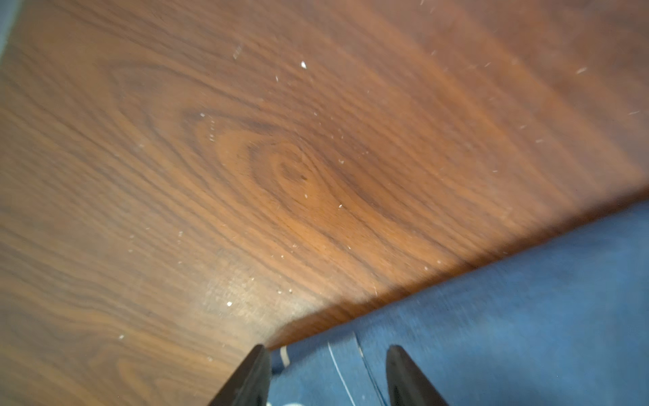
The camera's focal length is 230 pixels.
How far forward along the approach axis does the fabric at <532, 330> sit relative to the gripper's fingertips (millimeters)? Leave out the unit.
42

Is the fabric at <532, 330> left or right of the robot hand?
right

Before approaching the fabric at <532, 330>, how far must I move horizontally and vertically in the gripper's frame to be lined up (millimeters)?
144 to the right and 51 down

